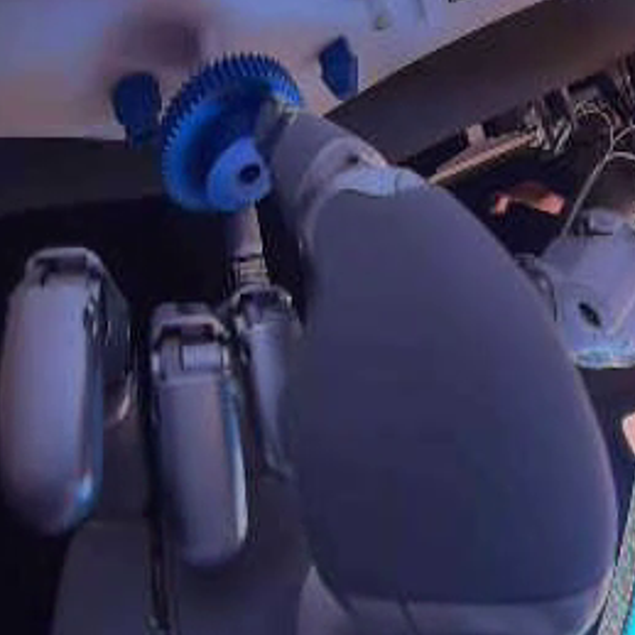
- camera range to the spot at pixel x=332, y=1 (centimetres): 12
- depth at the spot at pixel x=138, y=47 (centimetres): 10
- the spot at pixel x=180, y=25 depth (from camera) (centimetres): 10
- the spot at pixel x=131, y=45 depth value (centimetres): 10
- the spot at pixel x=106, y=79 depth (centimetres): 11
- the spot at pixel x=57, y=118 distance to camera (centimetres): 11
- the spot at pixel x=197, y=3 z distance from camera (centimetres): 9
